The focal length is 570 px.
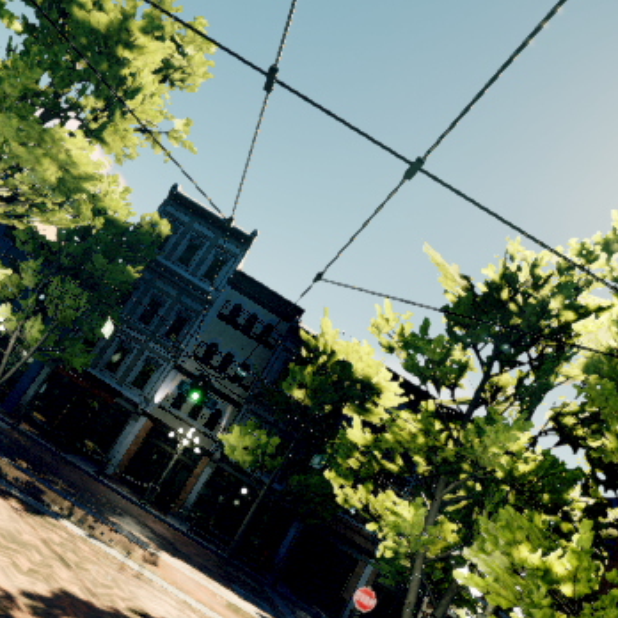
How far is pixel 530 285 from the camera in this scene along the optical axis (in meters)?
14.2

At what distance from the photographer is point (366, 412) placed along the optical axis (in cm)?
2479

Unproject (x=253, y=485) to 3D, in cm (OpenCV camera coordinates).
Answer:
(-285, 866, 2756)

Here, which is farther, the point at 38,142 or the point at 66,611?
the point at 38,142

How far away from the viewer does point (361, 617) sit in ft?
91.5

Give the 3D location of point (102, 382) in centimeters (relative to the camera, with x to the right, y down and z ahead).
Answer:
(-1013, 360, 2661)

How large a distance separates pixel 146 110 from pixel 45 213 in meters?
2.87

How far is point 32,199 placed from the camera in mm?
10655

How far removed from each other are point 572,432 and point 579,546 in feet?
26.0

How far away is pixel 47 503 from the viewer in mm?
12238

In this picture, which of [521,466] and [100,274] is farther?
[100,274]

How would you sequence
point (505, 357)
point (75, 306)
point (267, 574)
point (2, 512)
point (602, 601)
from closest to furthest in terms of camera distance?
point (602, 601), point (2, 512), point (505, 357), point (75, 306), point (267, 574)

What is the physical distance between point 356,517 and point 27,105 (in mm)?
25130

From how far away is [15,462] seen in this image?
48.2ft

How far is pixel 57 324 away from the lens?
24284mm

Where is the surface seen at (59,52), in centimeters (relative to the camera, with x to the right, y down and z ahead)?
(-441, -451, 959)

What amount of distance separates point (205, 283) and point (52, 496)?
1755cm

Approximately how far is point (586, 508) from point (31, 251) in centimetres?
2256

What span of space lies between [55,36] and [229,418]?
839 inches

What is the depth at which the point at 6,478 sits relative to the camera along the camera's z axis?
475 inches

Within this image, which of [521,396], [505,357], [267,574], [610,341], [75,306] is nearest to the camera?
[610,341]

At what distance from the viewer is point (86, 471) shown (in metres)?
21.7
